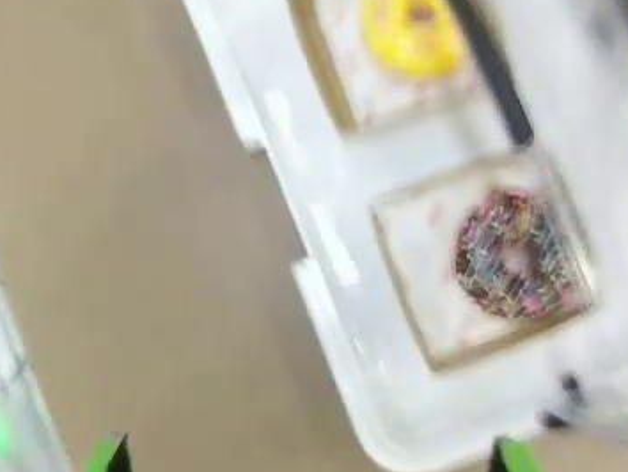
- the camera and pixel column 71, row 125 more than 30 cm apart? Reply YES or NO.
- YES.
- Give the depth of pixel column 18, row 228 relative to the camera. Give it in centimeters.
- Around 51.1 cm.
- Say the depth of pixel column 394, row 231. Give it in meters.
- Around 0.479 m.
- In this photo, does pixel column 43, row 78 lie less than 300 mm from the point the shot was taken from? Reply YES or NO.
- NO.
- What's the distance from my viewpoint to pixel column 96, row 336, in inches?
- Around 19.6 in.
